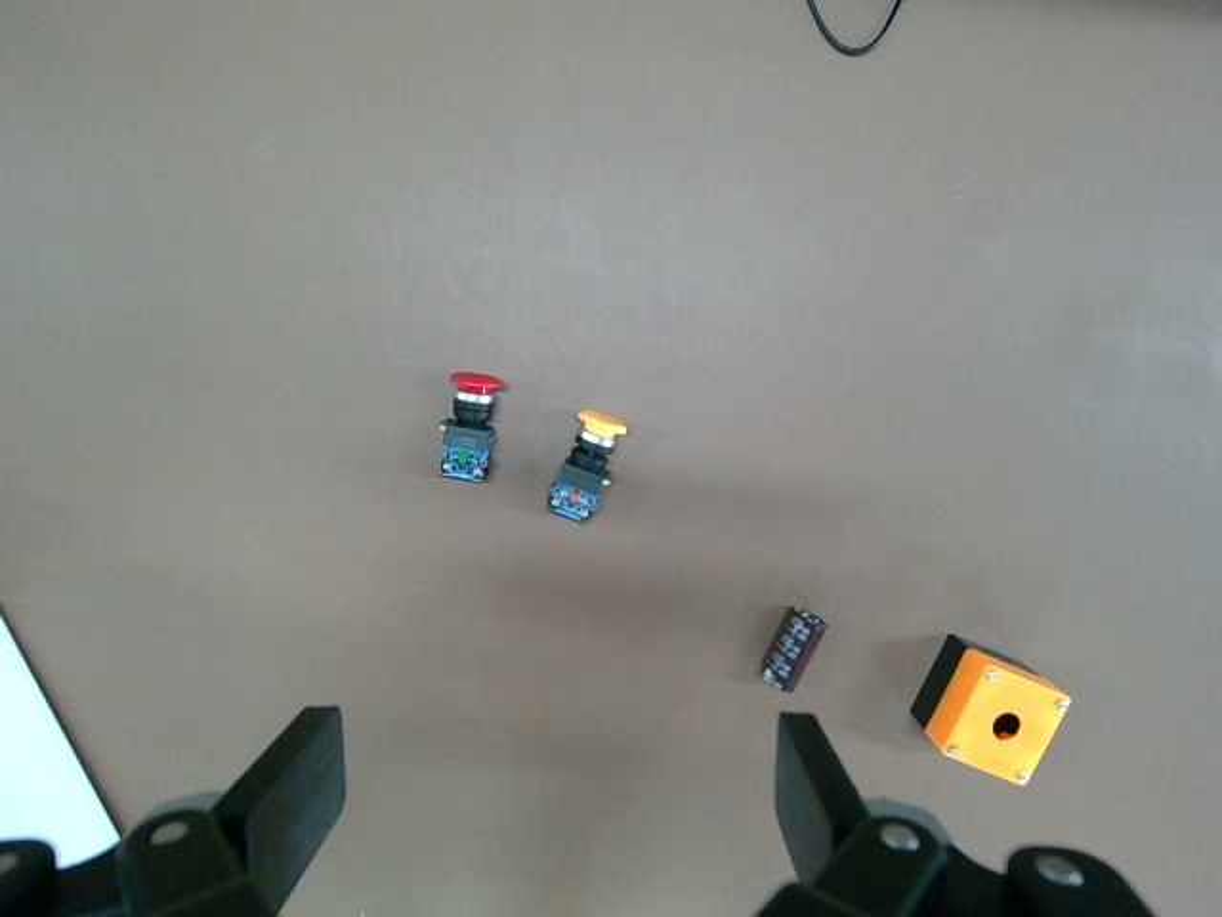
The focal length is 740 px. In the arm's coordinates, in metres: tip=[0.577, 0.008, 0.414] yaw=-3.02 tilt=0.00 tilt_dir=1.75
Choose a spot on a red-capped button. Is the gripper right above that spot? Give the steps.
Red-capped button: at (478, 383)
Where the gripper would land: (596, 479)
Gap right in the image ~ -0.086 m
Gap up in the image ~ 0.072 m
Image right, in the arm's axes = (cos(yaw), sin(yaw)) = (cos(-3.02), sin(-3.02)) = (-0.993, -0.121)
Image up, in the arm's axes = (-sin(yaw), cos(yaw)) = (0.121, -0.993)
Move = gap right * image right + gap up * image up = -0.086 * (-0.993, -0.121) + 0.072 * (0.121, -0.993) = (0.094, -0.061) m
New position = tip + move = (0.577, 0.008) + (0.094, -0.061) = (0.671, -0.053) m
Distance to move = sqrt(0.094**2 + (-0.061)**2) = 0.112 m
Lined up (within 0.02 m)? 0.112 >= 0.02, so no
